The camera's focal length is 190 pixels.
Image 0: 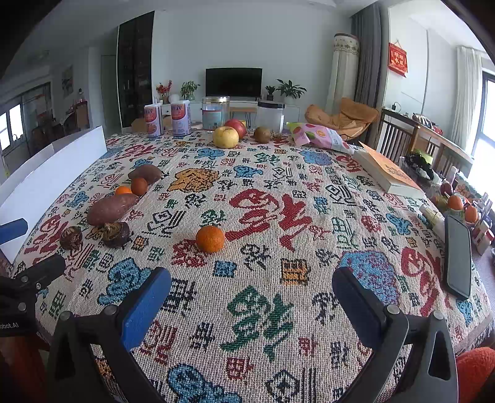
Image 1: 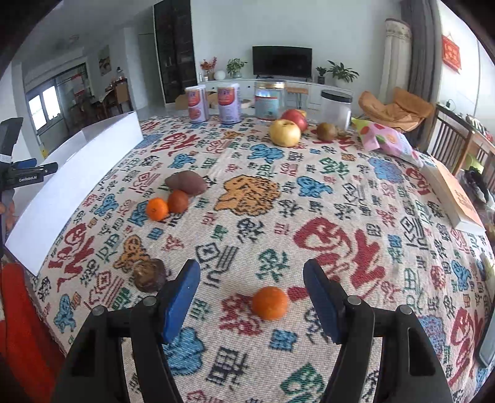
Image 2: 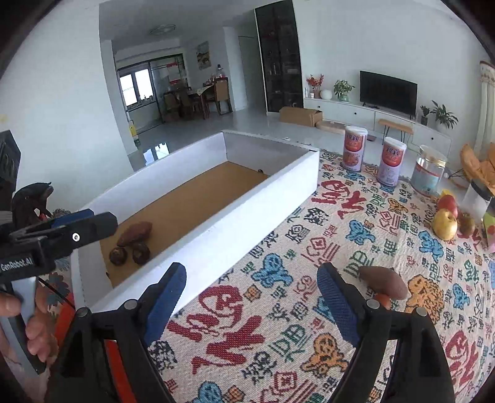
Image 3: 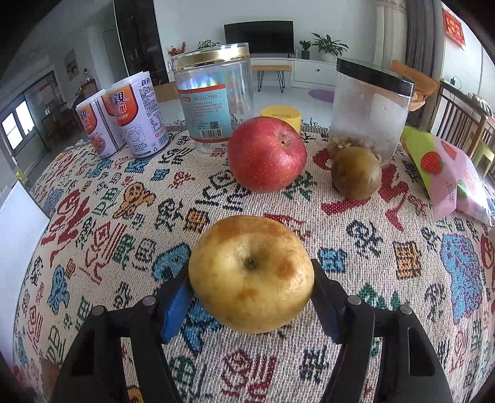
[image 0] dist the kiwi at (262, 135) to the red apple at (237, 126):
0.08 m
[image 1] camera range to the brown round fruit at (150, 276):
0.17 m
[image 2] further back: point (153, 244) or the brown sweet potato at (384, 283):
Point (153, 244)
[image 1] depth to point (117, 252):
0.21 m
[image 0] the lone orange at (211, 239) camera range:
0.20 m
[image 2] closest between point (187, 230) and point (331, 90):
Point (187, 230)
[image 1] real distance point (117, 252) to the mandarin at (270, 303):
0.21 m
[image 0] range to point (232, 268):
0.20 m
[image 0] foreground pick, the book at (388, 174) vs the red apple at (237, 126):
The book
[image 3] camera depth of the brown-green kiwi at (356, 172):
0.14 m
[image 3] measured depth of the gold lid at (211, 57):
0.14 m
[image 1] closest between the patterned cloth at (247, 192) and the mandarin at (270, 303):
The mandarin
